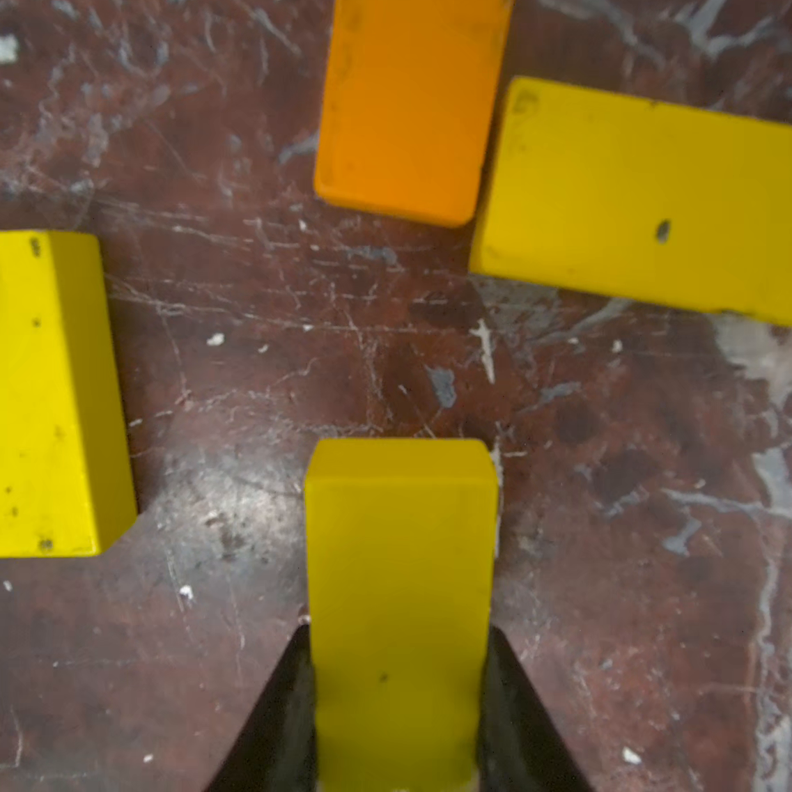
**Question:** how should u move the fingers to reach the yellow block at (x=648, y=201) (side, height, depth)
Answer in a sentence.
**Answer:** That's 43 mm to the right, 77 mm up and 21 mm forward.

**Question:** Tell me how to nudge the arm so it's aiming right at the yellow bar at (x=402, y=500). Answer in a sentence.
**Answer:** The move is 1 mm to the right and 39 mm up.

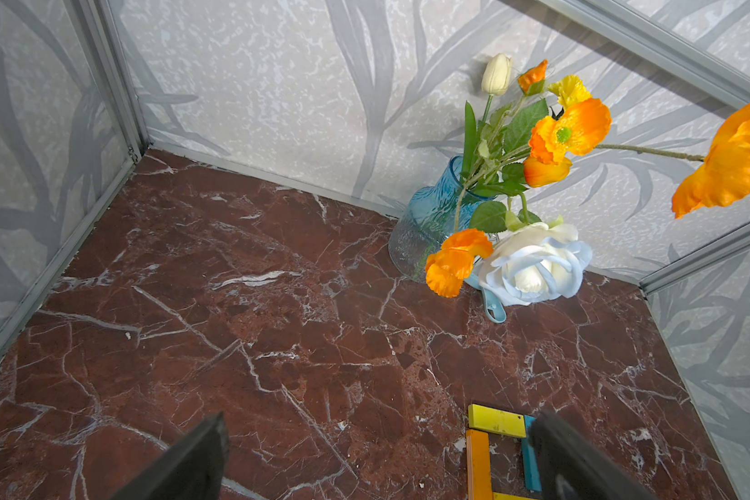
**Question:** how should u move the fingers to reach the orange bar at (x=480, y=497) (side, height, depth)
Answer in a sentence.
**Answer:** That's 129 mm to the right, 349 mm down and 157 mm forward.

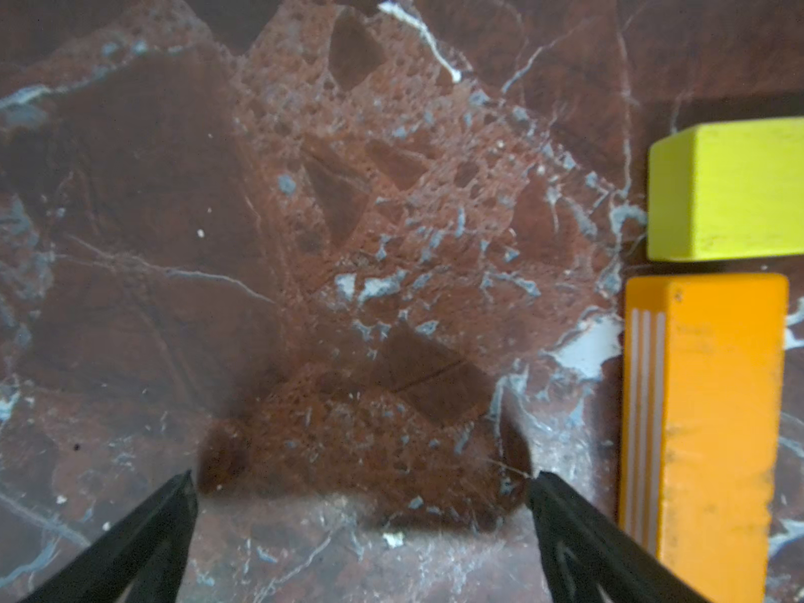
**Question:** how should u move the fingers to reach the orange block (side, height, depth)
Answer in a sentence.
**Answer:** That's 81 mm to the right, 47 mm up and 7 mm forward.

